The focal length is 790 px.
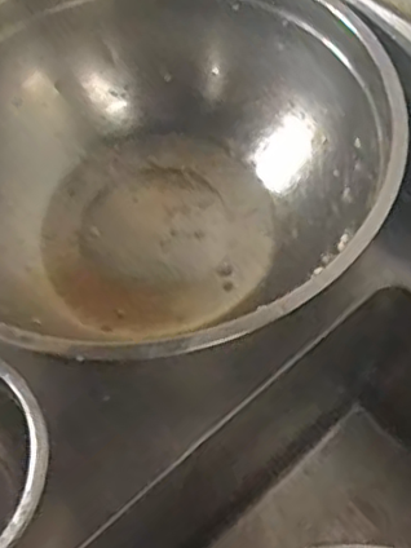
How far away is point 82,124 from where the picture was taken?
709 mm

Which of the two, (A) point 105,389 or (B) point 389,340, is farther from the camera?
(B) point 389,340

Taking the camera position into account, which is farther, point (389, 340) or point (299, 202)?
point (389, 340)

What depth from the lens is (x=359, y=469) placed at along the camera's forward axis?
78.8 centimetres

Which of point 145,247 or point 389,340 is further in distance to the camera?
point 389,340

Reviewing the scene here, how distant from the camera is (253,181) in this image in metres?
0.695

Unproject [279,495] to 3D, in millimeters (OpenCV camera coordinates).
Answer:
(74, 220, 799)

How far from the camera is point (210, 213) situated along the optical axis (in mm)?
694

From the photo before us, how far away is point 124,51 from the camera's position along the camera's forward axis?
68.4 centimetres

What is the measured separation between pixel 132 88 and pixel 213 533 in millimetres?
431

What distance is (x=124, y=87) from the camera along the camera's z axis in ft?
2.315

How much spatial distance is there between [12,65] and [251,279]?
0.884ft

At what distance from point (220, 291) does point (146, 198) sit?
0.386 feet

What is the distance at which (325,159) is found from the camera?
2.144 feet

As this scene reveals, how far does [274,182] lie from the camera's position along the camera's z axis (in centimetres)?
68.1

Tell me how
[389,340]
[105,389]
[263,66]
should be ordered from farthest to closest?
[389,340] → [263,66] → [105,389]

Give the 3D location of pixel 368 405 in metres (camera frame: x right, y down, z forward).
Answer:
(0.159, 0.128, 0.785)

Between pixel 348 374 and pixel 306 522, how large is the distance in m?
0.154

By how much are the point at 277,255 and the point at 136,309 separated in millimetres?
123

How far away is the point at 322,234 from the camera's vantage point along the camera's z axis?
2.082 feet

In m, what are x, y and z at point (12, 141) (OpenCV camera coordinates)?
(-0.170, -0.117, 0.683)

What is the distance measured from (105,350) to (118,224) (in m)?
0.225

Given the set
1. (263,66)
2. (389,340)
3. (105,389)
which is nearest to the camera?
(105,389)
